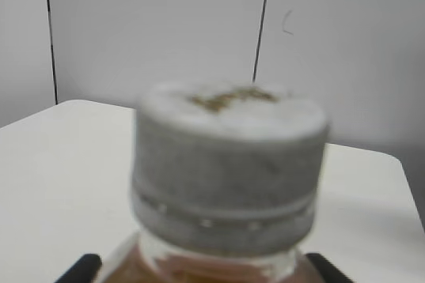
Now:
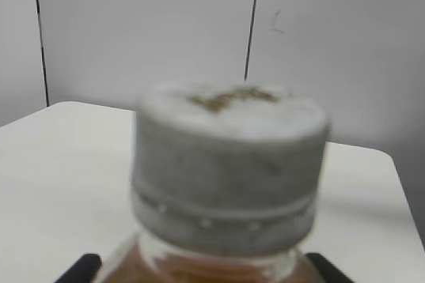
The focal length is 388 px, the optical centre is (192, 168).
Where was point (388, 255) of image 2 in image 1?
[394, 261]
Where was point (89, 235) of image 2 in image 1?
[93, 233]
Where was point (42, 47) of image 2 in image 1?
[51, 46]
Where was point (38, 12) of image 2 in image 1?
[48, 10]
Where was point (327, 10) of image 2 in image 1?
[337, 12]
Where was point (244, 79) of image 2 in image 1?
[253, 79]
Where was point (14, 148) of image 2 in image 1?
[21, 145]
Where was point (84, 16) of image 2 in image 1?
[93, 15]
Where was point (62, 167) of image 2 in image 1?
[69, 165]
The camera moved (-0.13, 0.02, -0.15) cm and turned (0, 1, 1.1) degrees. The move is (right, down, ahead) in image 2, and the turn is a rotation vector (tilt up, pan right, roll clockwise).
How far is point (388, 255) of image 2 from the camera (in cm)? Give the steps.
Match in image 1: (394, 261)
Lens distortion: small
Corrected for the turn = (394, 261) rotated by (0, -1, -1.1) degrees = (387, 256)
Parallax in x = 387 - 388 = -1 px, too small to triangulate
Estimated depth ≈ 31.2 cm
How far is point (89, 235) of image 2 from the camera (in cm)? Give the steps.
Match in image 1: (93, 233)
Lens distortion: small
Corrected for the turn = (93, 233) rotated by (0, -1, -1.1) degrees = (87, 235)
Parallax in x = 87 - 89 = -2 px, too small to triangulate
Estimated depth ≈ 30.9 cm
